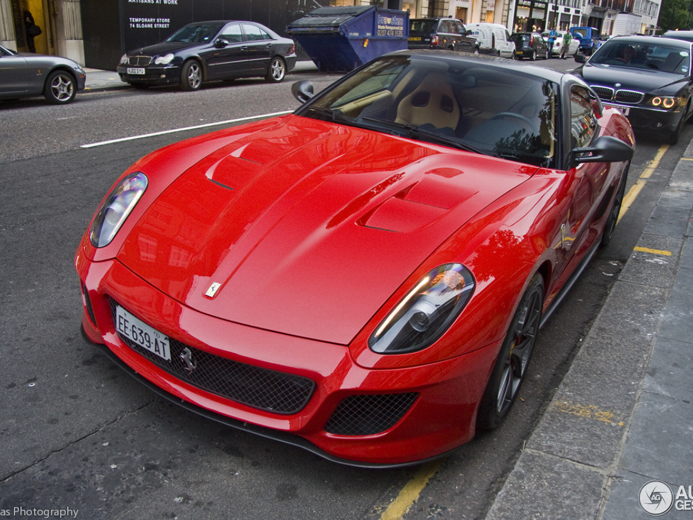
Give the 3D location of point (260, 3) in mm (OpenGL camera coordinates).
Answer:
(-3005, 8967, -22197)

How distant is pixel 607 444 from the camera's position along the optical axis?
8.93 ft

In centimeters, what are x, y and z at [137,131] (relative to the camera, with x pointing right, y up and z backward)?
(-285, 176, -865)

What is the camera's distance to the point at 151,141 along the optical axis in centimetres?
798

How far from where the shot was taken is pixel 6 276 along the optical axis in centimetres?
387

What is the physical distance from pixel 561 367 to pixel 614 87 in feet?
25.8

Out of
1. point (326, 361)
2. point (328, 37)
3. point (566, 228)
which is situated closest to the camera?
point (326, 361)

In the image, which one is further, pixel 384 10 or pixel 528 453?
pixel 384 10

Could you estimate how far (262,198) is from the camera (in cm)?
273

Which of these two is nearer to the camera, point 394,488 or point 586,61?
point 394,488

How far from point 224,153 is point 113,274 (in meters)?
0.94

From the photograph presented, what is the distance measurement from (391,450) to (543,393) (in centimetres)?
124

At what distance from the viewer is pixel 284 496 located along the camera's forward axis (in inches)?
90.1

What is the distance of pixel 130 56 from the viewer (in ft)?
44.8

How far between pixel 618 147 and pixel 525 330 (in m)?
1.23

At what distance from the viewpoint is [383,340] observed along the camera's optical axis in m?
2.19

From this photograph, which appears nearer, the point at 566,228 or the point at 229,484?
the point at 229,484

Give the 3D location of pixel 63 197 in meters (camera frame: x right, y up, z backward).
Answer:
(-2.46, 0.54, -5.51)

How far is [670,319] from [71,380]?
3398 mm

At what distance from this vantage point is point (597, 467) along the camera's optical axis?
257 cm

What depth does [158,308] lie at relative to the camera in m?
2.37

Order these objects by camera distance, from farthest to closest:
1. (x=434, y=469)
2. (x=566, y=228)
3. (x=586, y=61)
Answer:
1. (x=586, y=61)
2. (x=566, y=228)
3. (x=434, y=469)

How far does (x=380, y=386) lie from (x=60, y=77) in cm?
1113
